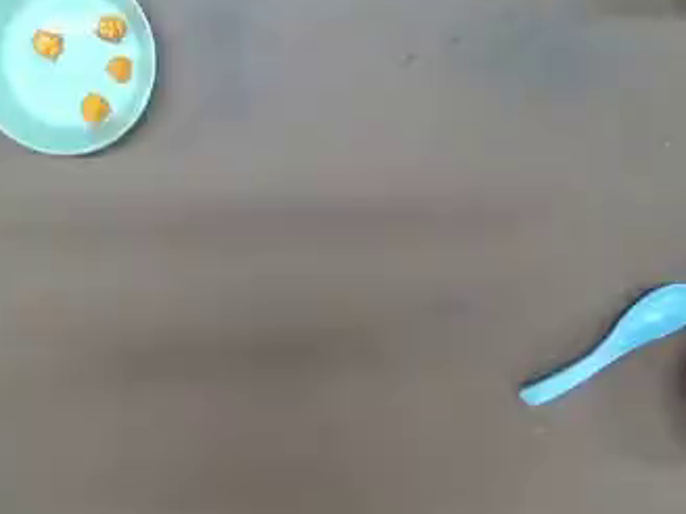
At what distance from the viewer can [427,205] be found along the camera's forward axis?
0.602 meters

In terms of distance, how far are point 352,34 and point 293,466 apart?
0.329 meters

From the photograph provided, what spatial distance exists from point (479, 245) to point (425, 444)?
0.536 ft

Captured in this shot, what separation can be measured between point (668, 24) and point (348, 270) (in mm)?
282

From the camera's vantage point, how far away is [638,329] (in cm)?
63.4

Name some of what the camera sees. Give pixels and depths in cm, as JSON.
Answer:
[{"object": "small light blue plastic spoon", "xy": [609, 345], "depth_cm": 63.7}]

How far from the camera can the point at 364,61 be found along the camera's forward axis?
1.879 ft

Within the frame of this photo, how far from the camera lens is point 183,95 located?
0.558 meters

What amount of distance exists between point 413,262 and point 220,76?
194 millimetres

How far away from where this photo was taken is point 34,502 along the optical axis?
608 millimetres

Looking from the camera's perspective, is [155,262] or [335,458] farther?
[335,458]

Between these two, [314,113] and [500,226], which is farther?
[500,226]

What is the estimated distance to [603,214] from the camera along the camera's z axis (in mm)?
622

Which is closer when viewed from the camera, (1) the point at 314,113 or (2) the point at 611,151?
(1) the point at 314,113

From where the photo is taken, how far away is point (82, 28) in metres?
0.535

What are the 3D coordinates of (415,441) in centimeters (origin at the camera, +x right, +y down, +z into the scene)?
(5.6, 14.7, 64.3)

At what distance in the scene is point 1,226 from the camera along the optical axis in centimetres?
55.9

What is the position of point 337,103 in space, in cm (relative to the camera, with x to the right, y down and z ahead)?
(-0.5, -10.7, 57.6)
